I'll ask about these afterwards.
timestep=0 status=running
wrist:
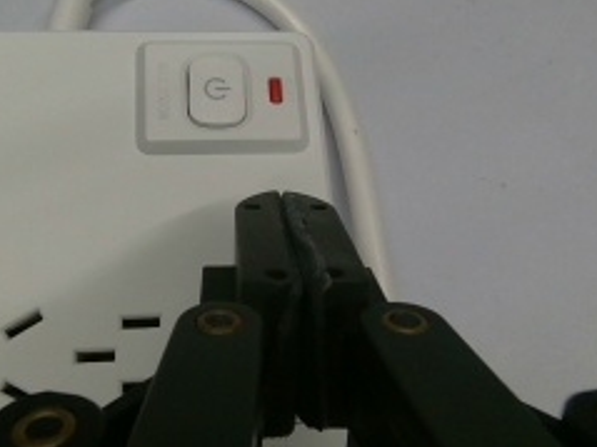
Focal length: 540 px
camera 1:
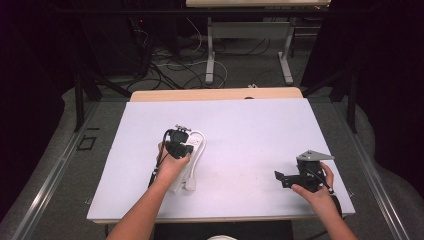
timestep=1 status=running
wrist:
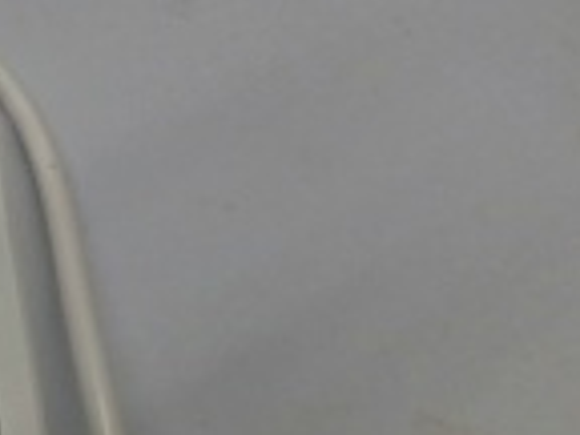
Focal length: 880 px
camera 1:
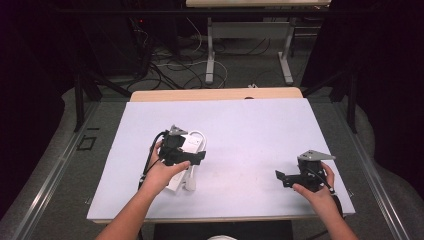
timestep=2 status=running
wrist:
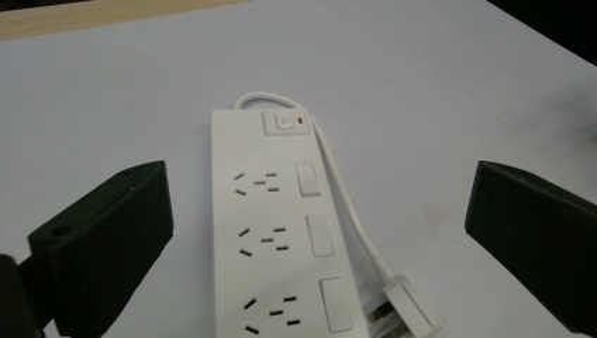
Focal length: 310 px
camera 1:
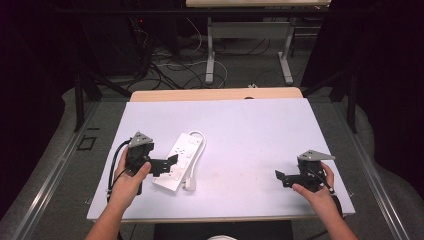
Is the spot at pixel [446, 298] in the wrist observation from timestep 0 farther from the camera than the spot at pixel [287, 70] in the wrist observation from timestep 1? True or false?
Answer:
False
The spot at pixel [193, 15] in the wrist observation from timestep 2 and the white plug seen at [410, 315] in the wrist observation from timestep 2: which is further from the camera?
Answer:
The spot at pixel [193, 15] in the wrist observation from timestep 2
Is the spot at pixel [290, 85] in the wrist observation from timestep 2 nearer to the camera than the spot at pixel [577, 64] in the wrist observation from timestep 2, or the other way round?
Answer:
The spot at pixel [290, 85] in the wrist observation from timestep 2
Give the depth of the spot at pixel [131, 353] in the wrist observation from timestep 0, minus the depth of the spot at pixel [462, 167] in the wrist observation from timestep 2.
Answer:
-0.187 m
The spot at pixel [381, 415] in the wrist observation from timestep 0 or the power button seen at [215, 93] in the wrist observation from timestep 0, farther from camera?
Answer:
The power button seen at [215, 93] in the wrist observation from timestep 0
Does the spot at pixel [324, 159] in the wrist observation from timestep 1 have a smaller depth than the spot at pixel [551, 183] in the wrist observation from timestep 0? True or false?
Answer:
False
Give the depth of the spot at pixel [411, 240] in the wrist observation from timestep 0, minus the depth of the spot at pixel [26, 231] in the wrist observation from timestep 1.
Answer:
-0.058 m
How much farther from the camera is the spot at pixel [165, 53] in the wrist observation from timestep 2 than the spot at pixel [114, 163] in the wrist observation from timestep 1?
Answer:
0.106 m
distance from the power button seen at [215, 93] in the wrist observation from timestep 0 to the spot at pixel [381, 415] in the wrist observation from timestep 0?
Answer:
0.081 m
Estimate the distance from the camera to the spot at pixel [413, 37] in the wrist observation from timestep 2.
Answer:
0.417 m
